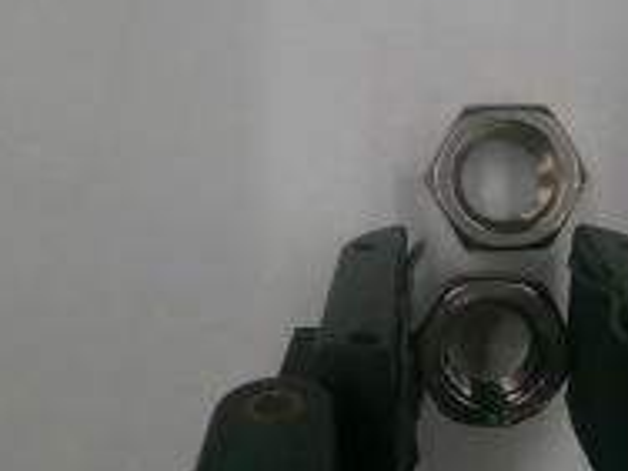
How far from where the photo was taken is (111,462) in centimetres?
12.4

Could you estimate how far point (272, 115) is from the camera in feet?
0.380

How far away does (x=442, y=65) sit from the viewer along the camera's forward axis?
0.364 ft

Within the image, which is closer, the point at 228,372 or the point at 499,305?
the point at 499,305

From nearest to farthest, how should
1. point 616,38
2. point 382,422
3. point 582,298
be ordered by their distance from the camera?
point 382,422, point 582,298, point 616,38

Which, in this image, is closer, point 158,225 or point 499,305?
point 499,305

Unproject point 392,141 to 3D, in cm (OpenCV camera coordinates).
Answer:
(1.3, -1.5, 11.3)

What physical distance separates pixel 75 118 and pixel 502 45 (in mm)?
68

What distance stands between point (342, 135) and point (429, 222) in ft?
0.063

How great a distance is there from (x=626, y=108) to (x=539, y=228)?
0.107ft

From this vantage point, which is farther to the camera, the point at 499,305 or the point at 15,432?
the point at 15,432

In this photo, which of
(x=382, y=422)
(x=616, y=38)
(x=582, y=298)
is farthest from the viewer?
(x=616, y=38)

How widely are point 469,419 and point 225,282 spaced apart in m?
0.047

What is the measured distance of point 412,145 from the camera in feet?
0.369

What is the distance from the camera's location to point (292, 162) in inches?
4.55

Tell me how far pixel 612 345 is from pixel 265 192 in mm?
61

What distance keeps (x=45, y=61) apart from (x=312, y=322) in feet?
0.192

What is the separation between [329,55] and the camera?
4.48 inches

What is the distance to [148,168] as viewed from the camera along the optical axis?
0.392 feet

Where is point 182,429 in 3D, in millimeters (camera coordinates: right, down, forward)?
(-21, 31, 121)

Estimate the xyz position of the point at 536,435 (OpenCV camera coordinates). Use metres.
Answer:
(0.036, 0.032, 0.112)

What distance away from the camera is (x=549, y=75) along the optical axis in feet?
0.356

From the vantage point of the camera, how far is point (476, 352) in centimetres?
9.8
